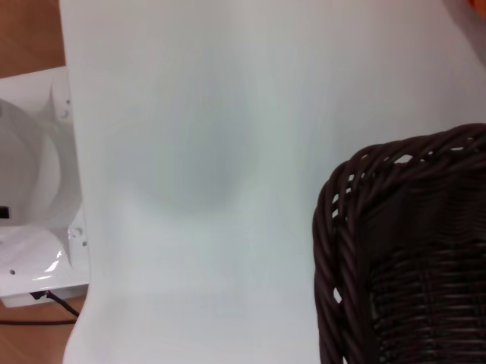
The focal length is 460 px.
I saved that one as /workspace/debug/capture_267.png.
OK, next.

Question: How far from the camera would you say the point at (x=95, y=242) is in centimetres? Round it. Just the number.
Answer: 28

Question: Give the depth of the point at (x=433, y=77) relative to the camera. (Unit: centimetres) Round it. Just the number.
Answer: 27

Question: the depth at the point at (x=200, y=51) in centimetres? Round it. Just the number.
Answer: 29

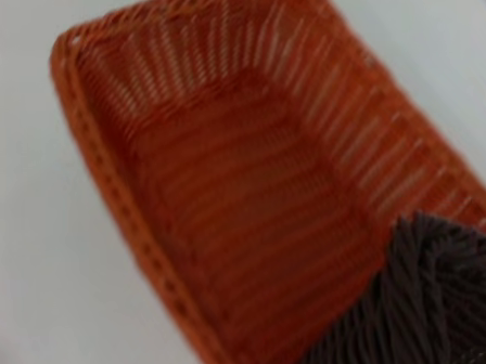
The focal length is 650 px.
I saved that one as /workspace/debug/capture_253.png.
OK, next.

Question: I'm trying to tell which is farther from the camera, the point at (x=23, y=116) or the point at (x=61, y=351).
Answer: point at (x=23, y=116)

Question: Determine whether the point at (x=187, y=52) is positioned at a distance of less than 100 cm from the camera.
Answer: Yes.

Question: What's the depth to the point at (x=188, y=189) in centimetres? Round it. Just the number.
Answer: 47

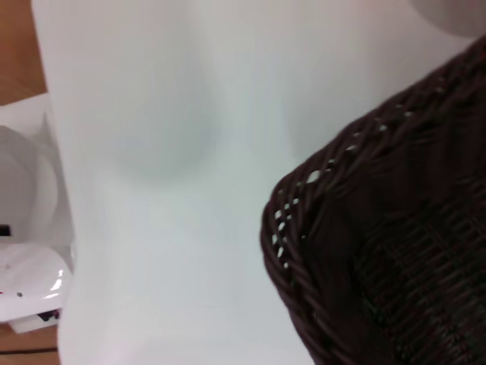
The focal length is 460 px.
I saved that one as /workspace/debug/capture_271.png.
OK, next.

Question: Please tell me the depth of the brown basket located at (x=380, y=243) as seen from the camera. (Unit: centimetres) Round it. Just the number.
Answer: 26

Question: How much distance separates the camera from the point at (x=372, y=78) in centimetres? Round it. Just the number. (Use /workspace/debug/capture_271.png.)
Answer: 29

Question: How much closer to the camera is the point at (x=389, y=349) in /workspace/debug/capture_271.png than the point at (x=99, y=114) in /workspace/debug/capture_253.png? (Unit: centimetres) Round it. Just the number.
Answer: 19

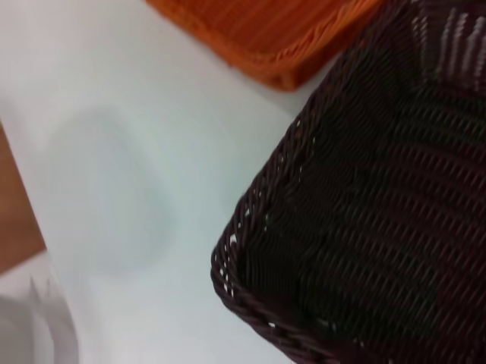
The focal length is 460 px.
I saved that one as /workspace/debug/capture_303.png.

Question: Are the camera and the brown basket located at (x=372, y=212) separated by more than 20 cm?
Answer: Yes.

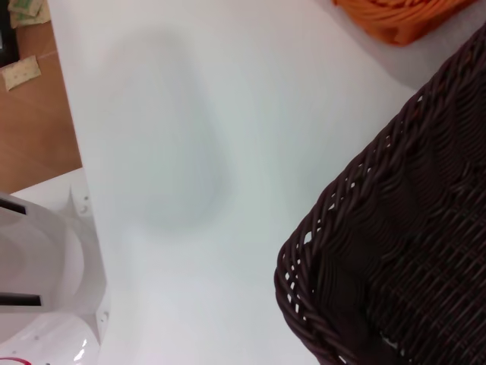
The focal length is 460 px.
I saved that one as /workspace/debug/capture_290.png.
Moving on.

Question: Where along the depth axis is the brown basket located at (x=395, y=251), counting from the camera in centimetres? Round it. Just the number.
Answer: 29

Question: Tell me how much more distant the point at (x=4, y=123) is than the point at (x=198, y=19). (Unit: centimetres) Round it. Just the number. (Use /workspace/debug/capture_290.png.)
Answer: 92

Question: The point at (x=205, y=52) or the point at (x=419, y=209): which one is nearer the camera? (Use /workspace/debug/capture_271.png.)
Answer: point at (x=419, y=209)

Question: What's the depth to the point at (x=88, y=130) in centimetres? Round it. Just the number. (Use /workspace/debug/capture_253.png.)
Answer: 39

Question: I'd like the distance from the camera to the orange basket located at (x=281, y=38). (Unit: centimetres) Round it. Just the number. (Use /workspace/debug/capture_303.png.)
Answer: 45

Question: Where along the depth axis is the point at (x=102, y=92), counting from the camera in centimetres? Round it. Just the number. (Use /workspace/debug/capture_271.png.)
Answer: 31

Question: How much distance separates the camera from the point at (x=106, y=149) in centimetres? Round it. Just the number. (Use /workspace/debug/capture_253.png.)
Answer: 39

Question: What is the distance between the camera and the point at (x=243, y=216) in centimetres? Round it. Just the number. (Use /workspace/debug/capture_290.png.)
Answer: 34

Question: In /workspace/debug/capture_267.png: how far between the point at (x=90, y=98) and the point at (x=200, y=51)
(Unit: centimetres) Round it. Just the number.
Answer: 8

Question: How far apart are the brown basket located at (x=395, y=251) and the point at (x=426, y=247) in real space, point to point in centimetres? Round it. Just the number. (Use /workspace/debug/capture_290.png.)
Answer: 2

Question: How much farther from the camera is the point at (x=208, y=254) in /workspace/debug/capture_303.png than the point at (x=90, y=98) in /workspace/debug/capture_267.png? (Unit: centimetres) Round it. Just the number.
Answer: 9

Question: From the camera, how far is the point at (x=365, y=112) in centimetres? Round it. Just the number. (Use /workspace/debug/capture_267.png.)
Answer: 28

